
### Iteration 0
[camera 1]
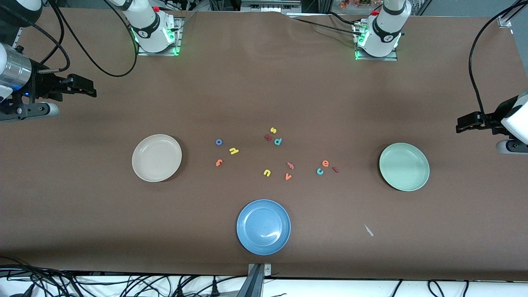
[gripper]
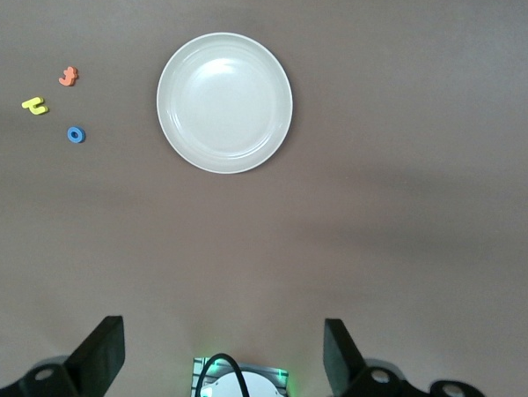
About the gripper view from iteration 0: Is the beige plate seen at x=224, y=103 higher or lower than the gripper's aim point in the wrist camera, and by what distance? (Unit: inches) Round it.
up: 7

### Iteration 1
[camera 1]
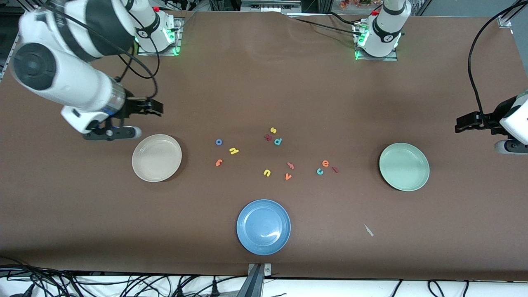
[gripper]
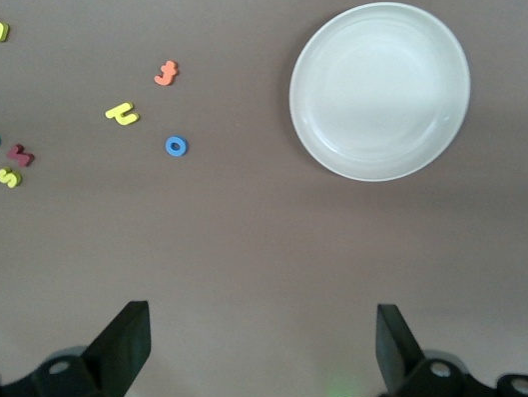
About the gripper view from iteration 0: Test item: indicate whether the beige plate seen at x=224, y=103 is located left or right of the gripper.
left
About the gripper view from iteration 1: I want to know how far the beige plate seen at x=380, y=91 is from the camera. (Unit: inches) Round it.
18
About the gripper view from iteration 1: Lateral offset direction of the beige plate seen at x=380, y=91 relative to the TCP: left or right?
right
